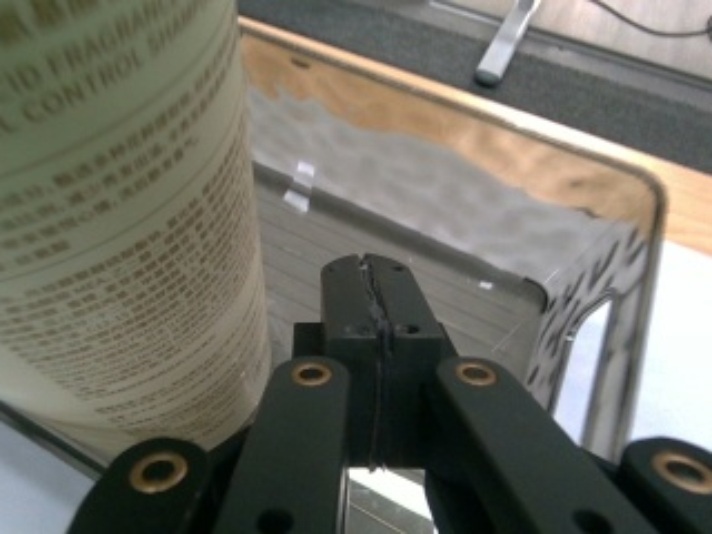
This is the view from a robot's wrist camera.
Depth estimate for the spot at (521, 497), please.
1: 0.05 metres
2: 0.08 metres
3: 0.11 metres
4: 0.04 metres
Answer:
1
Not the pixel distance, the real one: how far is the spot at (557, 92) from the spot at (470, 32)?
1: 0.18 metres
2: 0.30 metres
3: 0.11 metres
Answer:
2
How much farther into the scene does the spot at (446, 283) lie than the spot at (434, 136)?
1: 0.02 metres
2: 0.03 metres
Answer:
2
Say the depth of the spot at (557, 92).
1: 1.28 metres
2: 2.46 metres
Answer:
1
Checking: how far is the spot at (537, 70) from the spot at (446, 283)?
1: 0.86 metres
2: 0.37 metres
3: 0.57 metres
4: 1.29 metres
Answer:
4
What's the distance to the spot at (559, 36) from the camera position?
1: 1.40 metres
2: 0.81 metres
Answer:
1
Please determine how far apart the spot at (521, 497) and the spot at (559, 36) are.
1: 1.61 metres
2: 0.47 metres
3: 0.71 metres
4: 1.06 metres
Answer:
1
